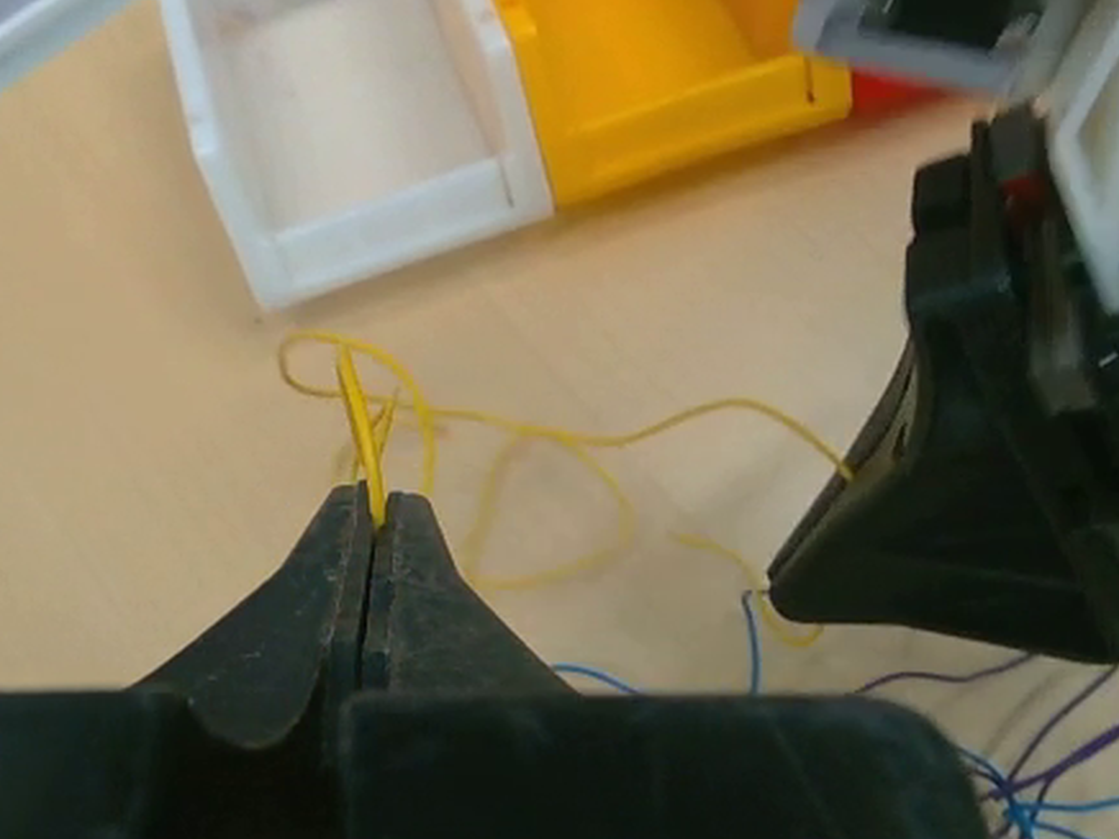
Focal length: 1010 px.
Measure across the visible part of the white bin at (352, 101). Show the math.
Actual size ≈ 11.8 cm
Edges: (185, 109), (491, 6)
Size in pixels = √((491 - 185)² + (109 - 6)²) = 323 px
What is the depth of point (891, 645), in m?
0.336
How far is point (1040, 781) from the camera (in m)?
0.314
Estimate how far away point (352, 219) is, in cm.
38.1
